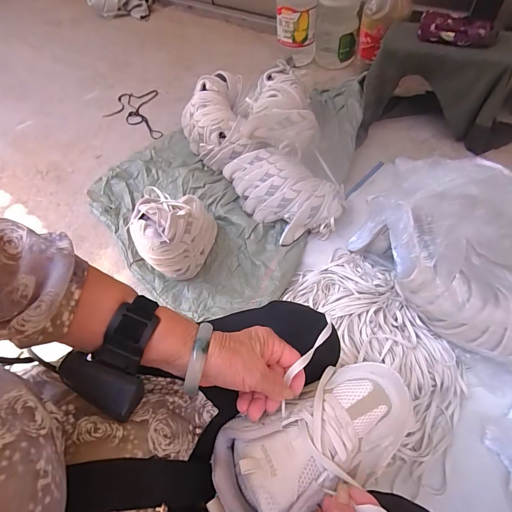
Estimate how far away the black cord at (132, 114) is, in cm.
129.3
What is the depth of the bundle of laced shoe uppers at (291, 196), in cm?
90.3
